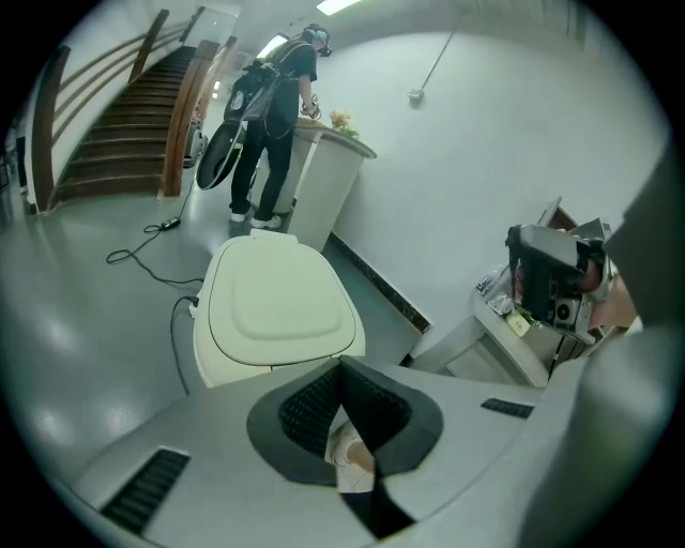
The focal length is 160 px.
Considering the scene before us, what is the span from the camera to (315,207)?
3.120ft

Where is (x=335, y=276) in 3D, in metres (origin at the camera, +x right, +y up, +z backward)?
(-0.014, -0.005, -0.306)

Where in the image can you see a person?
(272,119)

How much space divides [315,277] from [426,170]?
1.022m

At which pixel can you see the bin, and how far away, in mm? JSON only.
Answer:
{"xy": [276, 304], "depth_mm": 198}

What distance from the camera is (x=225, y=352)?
0.123 meters

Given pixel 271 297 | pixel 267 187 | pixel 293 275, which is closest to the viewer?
pixel 271 297

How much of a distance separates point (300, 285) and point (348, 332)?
0.102 metres

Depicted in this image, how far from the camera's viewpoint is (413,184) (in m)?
0.907

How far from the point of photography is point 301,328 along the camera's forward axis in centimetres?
18.7

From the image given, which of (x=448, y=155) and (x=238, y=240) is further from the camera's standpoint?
(x=448, y=155)

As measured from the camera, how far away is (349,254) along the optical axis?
4.384ft

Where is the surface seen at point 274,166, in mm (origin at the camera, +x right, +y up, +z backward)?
(-479, 755, -960)

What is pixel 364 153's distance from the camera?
77.8 centimetres

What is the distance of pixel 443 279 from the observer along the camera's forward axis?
865mm

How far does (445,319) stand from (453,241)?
0.468 metres

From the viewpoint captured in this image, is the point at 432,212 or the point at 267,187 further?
the point at 267,187

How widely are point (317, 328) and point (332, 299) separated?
0.206 feet

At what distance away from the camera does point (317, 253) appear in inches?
13.51
